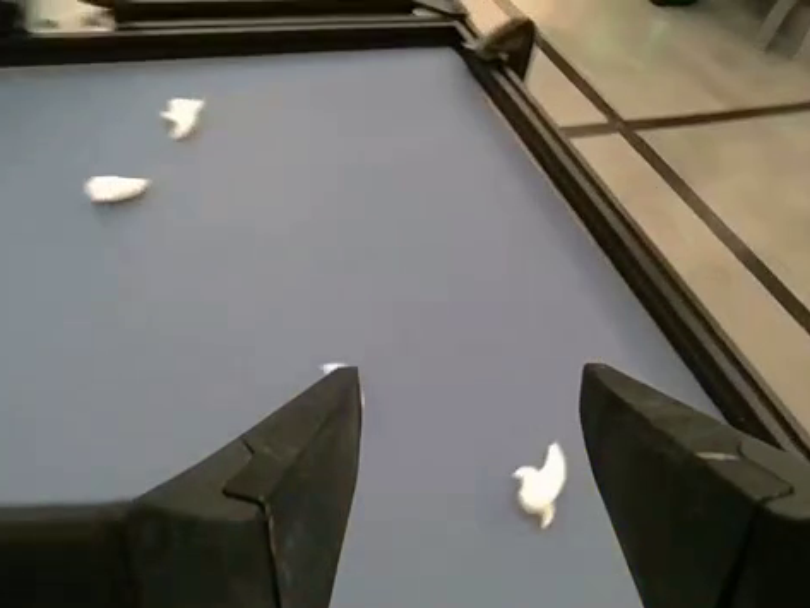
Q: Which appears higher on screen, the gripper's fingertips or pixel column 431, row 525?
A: The gripper's fingertips.
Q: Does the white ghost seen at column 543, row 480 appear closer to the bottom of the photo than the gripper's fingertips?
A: Yes.
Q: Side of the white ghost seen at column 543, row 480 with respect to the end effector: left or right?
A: right
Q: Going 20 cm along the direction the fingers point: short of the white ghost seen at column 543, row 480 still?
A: No.
